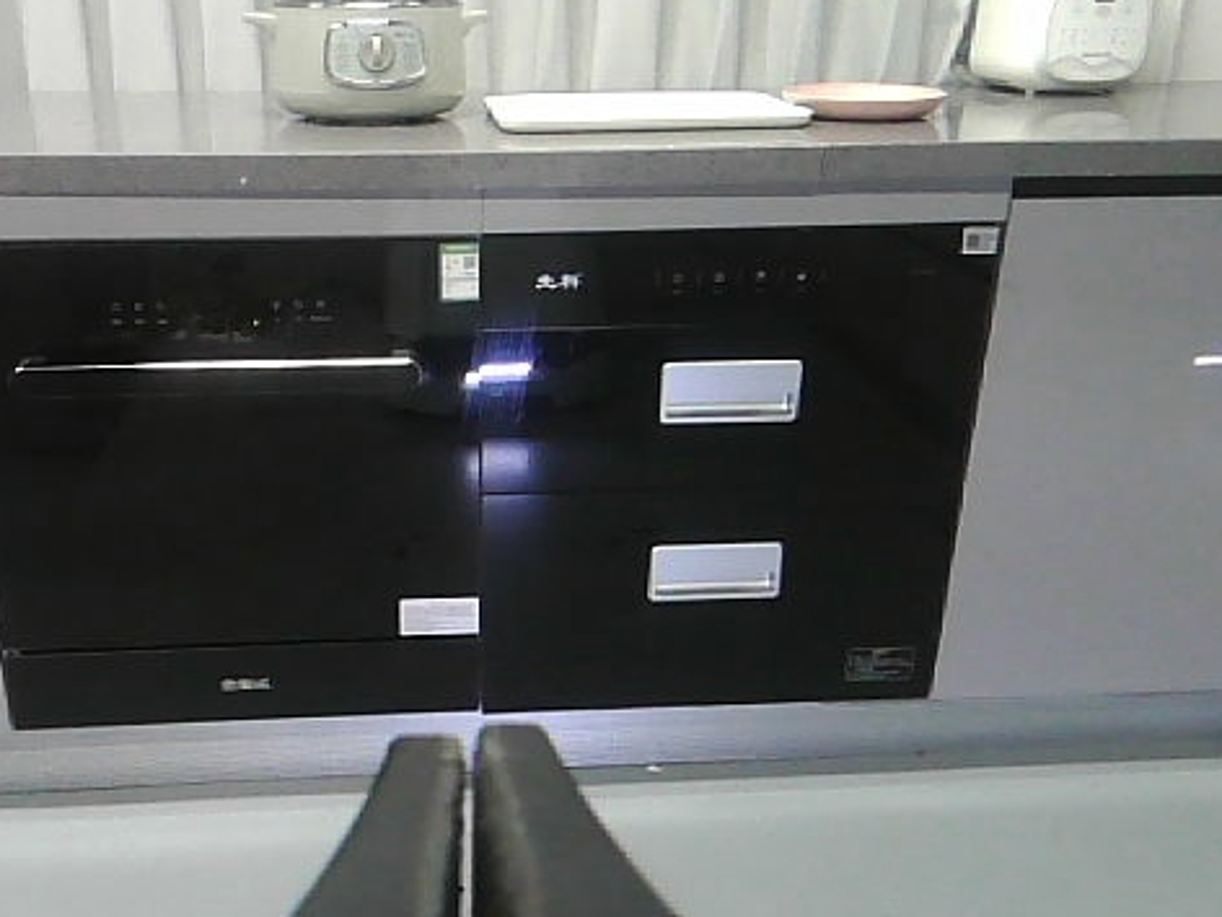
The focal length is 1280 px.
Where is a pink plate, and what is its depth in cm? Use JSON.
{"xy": [868, 99], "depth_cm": 154.4}
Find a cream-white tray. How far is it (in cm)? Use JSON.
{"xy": [648, 107], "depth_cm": 162.4}
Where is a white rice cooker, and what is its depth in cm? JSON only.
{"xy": [1057, 14], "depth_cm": 174.0}
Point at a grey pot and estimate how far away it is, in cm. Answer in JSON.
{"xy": [363, 58], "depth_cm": 148.9}
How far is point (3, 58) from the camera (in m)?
1.924
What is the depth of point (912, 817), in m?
1.621
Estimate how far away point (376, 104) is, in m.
1.522
